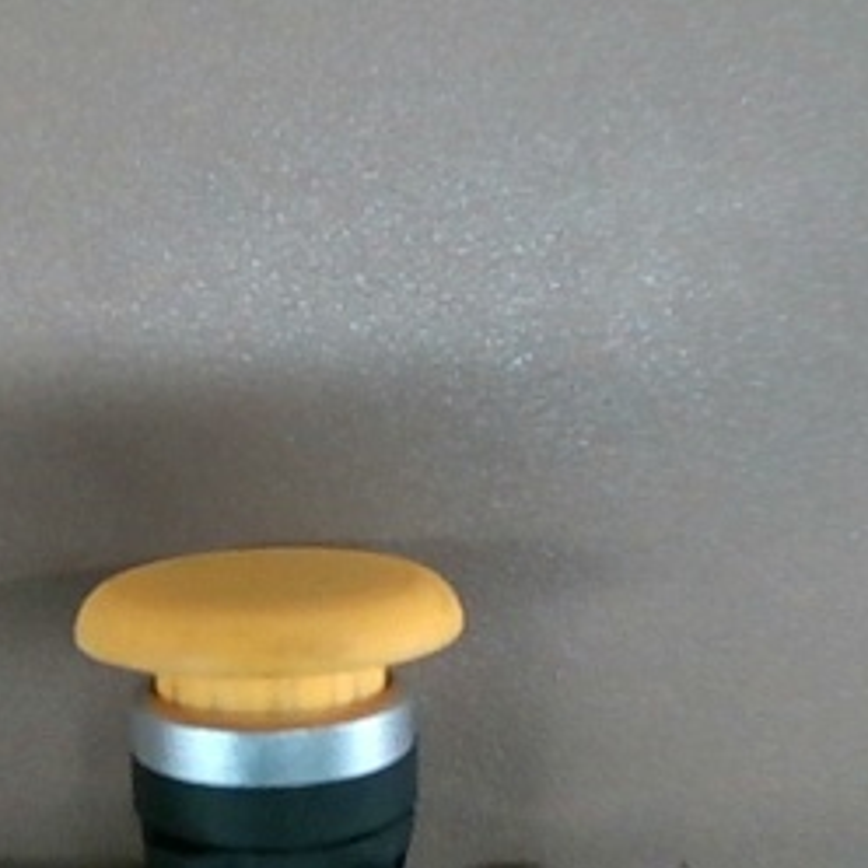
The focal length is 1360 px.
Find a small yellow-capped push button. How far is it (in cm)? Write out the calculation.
Pixel: (267, 635)
Opposite edges: (78, 637), (453, 637)
Size in pixels = 453 - 78 = 375 px
Real size ≈ 3.9 cm
Depth = focal length * real size / size in pixels = 1360 * 3.9 / 375 = 14.1 cm
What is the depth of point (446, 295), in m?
0.157
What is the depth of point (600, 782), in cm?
16.0
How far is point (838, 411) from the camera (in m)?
0.160
